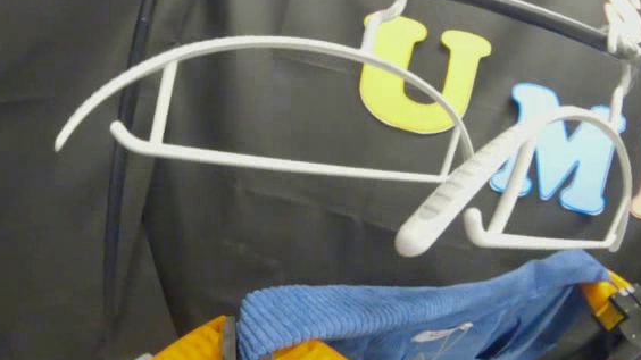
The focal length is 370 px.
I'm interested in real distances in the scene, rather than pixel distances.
- Report the point-to-point distance between the spot at column 305, row 80 and the spot at column 81, row 31. No need to be exact.
- 57 centimeters
- How far from the camera would you say the spot at column 485, row 24 is? No need to be exact.
- 81 centimeters
- How far back from the lens is the spot at column 73, row 2? No need to be exact.
- 56 centimeters
- Camera distance of the spot at column 305, row 80? No need to be exact.
- 90 centimeters
- Tell me how far into the scene the spot at column 81, row 31 sits, measured from the camera. No need to be exact.
- 61 centimeters
- Depth to the spot at column 332, row 15, please. No need to be exact.
- 88 centimeters
- Is the spot at column 375, row 116 more distant from the camera than 50 centimeters?
- yes
